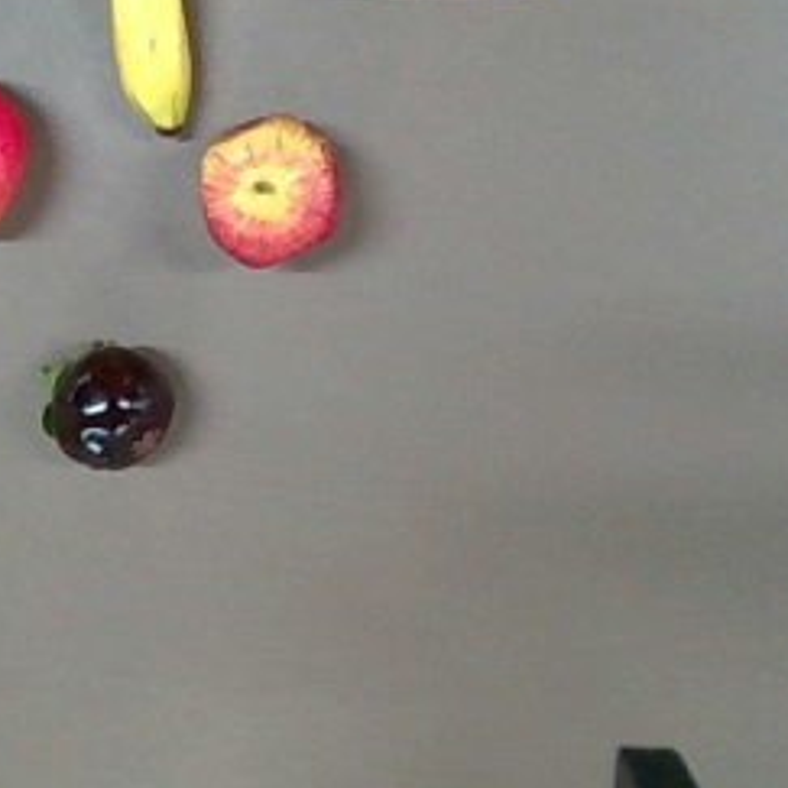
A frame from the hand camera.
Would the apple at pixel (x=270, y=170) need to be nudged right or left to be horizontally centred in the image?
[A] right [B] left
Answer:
[A]
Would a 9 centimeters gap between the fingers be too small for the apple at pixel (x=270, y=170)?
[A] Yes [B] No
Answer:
[B]
